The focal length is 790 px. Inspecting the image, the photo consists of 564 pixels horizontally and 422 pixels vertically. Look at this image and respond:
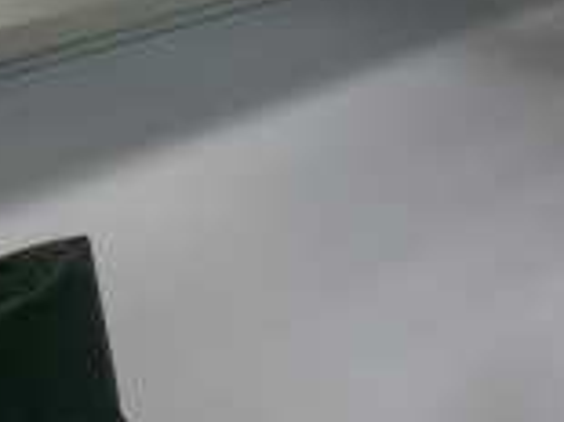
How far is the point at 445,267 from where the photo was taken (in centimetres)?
19.0

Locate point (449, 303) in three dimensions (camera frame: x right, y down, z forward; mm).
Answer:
(39, 22, 181)

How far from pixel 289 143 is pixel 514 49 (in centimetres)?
9.7

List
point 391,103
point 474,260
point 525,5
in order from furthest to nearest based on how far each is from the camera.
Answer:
point 525,5
point 391,103
point 474,260

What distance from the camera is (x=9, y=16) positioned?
221 mm

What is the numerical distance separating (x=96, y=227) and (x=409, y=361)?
78mm

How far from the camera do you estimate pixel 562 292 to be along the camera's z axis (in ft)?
0.611

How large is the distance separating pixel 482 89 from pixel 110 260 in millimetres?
128

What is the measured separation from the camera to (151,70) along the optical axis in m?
0.237

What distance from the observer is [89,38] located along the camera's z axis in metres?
0.236

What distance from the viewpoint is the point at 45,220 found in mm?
192

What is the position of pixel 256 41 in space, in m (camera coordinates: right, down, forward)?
(-0.006, -0.051, 0.253)

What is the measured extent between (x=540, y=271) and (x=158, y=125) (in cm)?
10.7

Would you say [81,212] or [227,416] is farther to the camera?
[81,212]

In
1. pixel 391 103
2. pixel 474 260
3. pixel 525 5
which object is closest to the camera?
pixel 474 260

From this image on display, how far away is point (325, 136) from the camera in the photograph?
223 millimetres

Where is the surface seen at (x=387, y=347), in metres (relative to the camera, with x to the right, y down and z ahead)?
(0.023, 0.030, 0.171)

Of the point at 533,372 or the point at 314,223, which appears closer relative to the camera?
the point at 533,372

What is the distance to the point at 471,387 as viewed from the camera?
0.539 ft

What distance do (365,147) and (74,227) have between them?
7.9 centimetres

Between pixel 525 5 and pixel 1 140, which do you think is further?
pixel 525 5

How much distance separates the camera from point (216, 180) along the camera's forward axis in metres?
0.206
